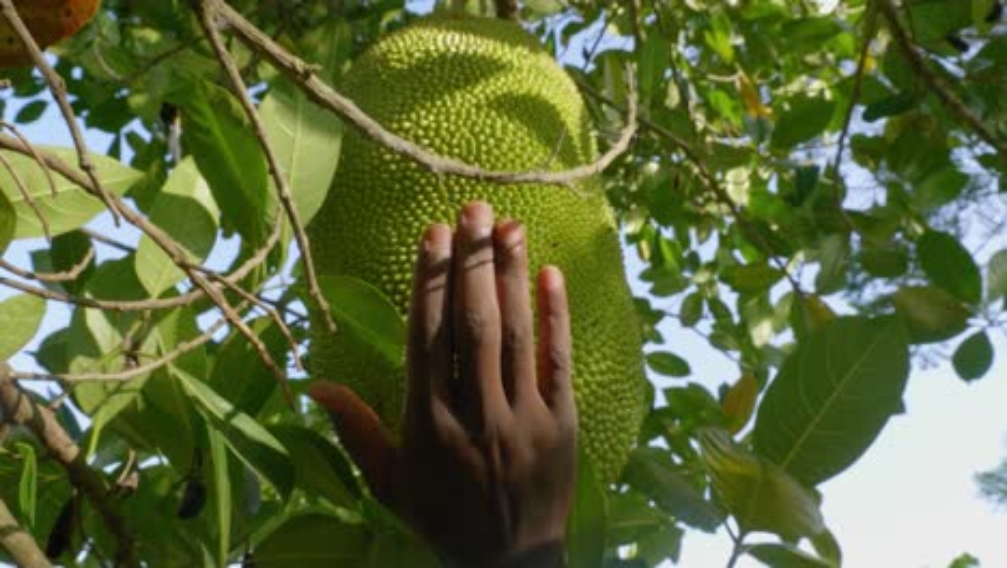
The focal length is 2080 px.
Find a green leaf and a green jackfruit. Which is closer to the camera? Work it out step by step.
Green leaf: pixel (833, 396), depth ≈ 93.2 cm
Green jackfruit: pixel (487, 132), depth ≈ 110.9 cm
Depths: 93.2 < 110.9
Closer: green leaf
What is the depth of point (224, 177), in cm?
95.1
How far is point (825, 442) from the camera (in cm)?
93.5
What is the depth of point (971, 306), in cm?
122.0
